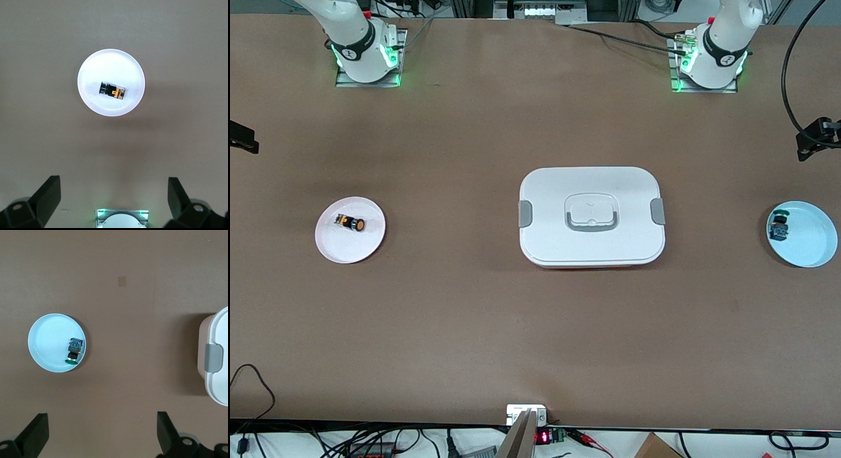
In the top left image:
- which way in the cam pic up or down so the jaws face the plate near <117, 64>
- Up.
- Estimate how much forward motion is left before the fingertips draw even with the plate near <117, 64>.
- 361 millimeters.
